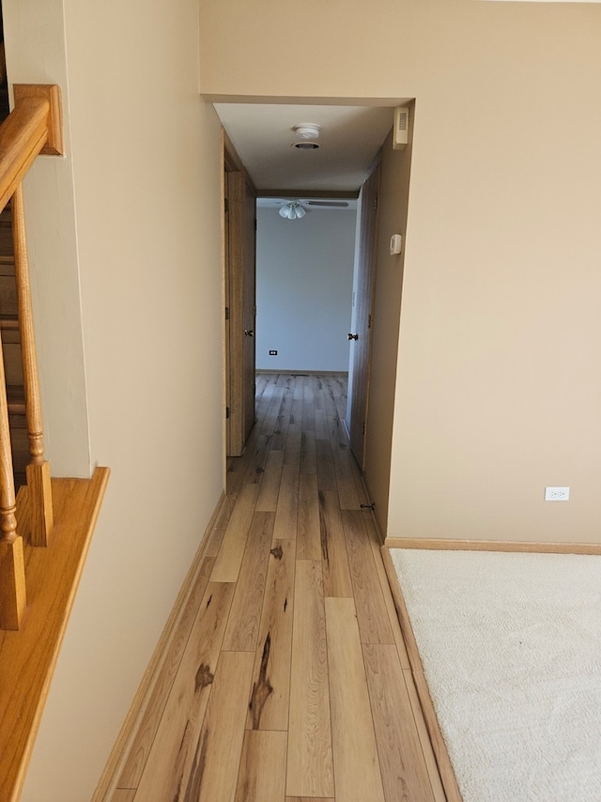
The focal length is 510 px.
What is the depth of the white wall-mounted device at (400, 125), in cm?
240.4
